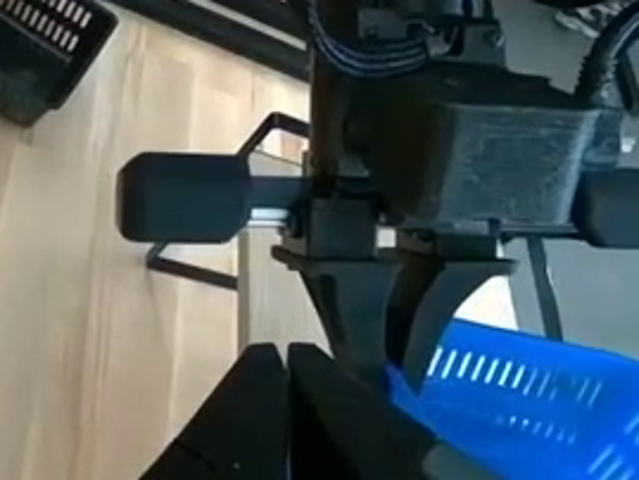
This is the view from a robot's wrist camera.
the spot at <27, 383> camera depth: 17.9in
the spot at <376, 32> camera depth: 10.6in
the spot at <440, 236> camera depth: 11.1in
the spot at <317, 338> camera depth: 16.2in
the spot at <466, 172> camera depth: 9.2in
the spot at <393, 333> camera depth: 11.2in
